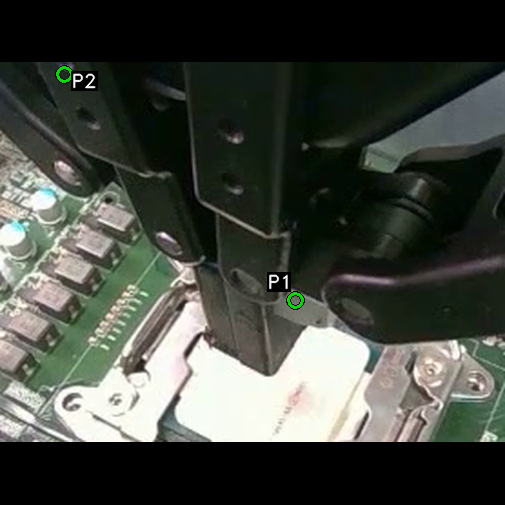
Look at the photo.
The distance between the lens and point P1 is 5 inches.
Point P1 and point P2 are 2 inches apart.
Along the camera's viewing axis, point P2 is 4 inches out.
